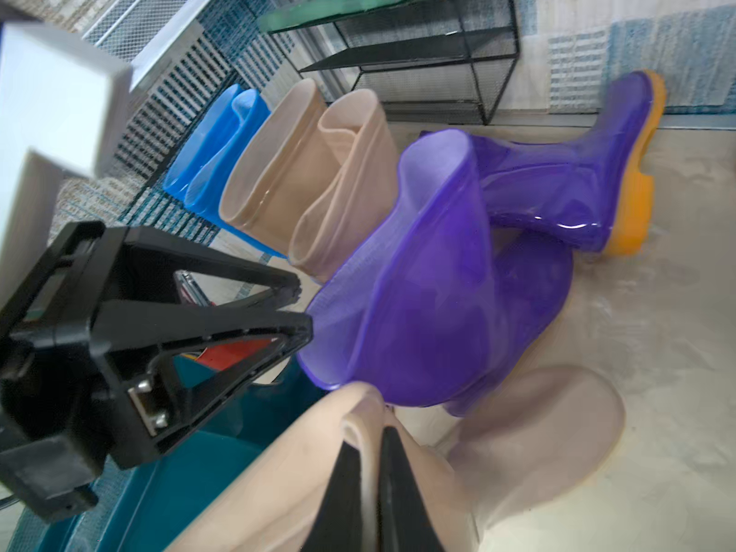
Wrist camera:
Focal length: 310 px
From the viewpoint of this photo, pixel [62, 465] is 9.2 cm away.
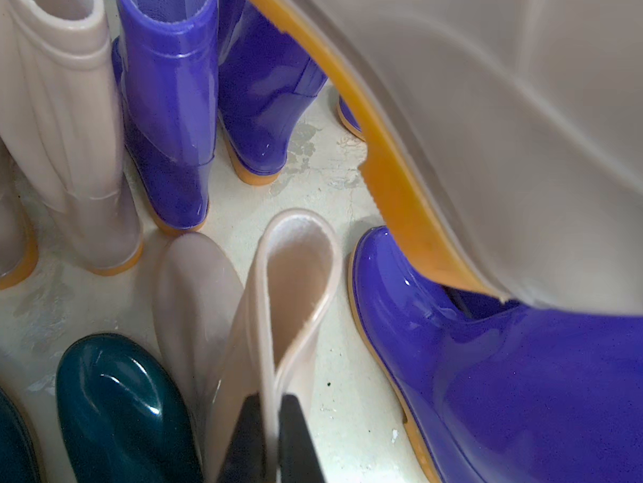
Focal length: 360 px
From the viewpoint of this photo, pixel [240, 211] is 39.1 cm away.
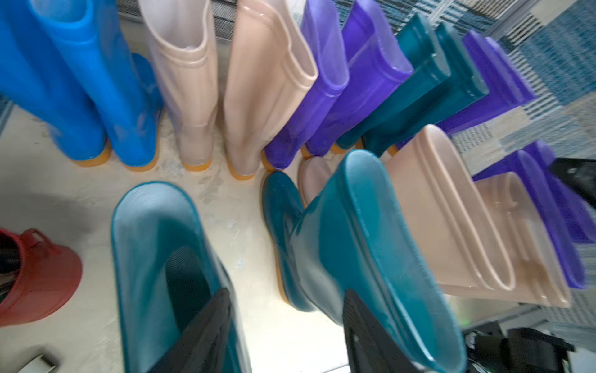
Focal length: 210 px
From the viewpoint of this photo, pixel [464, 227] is 20.2 cm away.
